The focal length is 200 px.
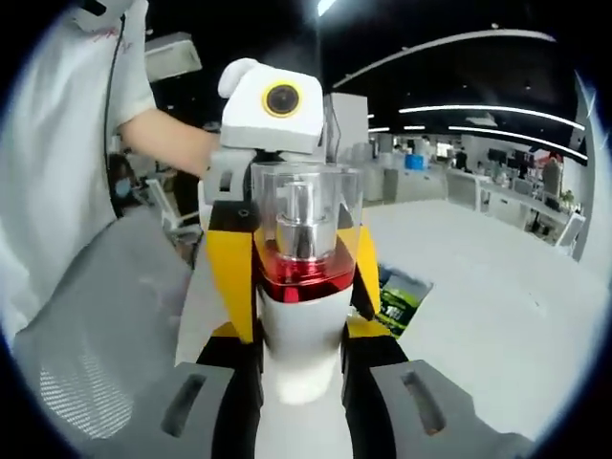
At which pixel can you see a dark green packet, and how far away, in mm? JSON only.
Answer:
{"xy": [401, 298], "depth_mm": 285}

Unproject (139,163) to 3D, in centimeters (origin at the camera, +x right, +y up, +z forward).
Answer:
(-416.1, 167.8, 369.0)

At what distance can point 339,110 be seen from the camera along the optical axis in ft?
13.485

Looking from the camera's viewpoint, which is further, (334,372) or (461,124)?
(461,124)

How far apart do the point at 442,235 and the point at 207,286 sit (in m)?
0.634

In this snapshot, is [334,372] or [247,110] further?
[334,372]

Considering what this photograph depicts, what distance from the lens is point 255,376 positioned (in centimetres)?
6.1

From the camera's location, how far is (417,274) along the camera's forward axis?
0.348 metres

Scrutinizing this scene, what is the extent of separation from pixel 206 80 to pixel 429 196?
4.272 metres

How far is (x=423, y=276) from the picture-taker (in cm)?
33.9

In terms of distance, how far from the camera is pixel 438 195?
85.18 inches

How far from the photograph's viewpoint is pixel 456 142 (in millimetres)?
3612

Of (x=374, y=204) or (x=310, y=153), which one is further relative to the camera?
(x=374, y=204)

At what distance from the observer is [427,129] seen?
4.010m

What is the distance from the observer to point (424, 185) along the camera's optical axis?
2.346 meters

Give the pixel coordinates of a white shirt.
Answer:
(66, 144)

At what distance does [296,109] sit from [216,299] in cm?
31.1

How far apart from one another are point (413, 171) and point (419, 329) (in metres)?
2.855

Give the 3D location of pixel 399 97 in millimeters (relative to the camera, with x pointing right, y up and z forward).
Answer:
(2288, 3166, 3658)
